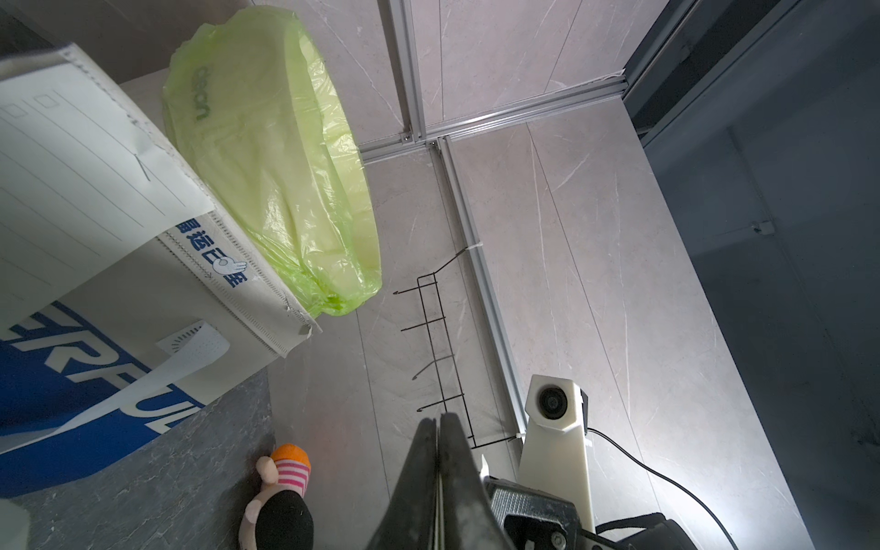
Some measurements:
Question: How big is the gap between the gripper tips and the lined receipt? Reply in plain English.
Answer: Distance from the claw tips to the lined receipt is estimated at 0.167m.

